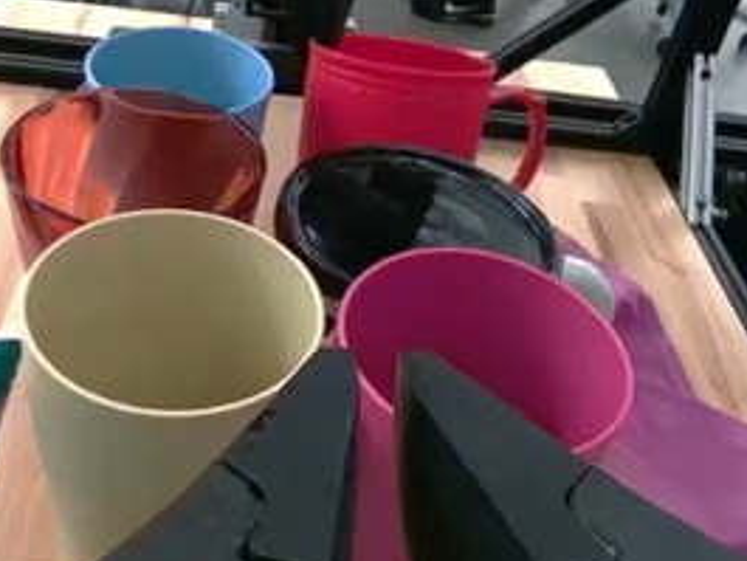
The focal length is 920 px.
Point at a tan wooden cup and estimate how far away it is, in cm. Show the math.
Position in the image: (170, 300)
Edge pixels: (36, 448), (256, 228)
Size in the image = sqrt((256 - 36)**2 + (448 - 228)**2) = 311 px
Actual size ~ 8.1 cm
Distance from the camera = focal length * actual size / size in the image = 920 * 8.1 / 311 = 24.0 cm
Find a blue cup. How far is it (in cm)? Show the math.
Position in the image: (190, 60)
Edge pixels: (95, 43), (269, 92)
Size in the image = sqrt((269 - 95)**2 + (92 - 43)**2) = 181 px
Actual size ~ 7.7 cm
Distance from the camera = focal length * actual size / size in the image = 920 * 7.7 / 181 = 39.1 cm
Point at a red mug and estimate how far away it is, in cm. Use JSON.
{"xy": [396, 91], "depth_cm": 40.2}
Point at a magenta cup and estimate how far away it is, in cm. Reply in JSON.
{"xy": [463, 303], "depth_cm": 25.9}
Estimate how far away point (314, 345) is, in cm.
23.3
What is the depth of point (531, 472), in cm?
7.3
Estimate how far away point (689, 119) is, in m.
0.83
